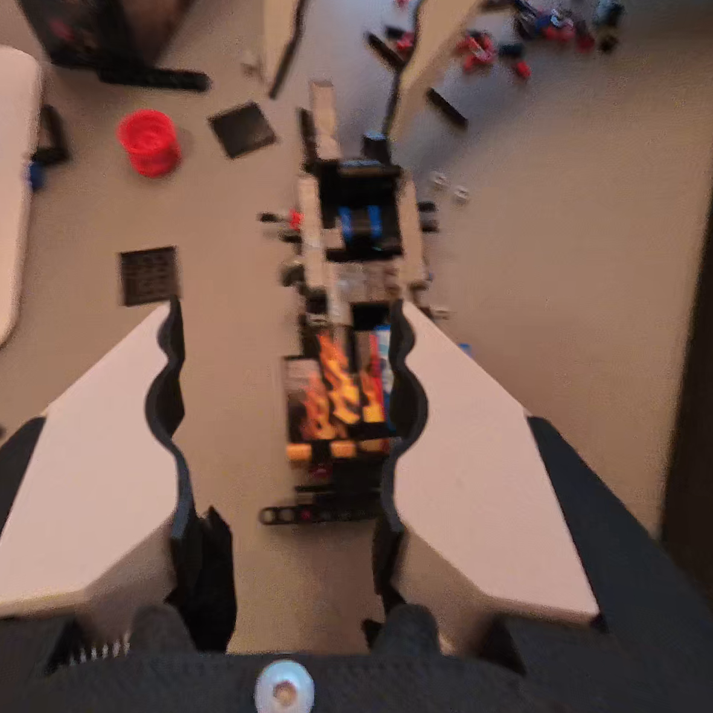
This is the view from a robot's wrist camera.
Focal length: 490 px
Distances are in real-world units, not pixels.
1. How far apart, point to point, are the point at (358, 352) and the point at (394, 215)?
It comes to 6.5 centimeters.
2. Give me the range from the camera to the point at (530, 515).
The point at (530, 515) sits about 7.7 centimeters away.
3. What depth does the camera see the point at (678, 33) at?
About 34.7 centimeters from the camera.
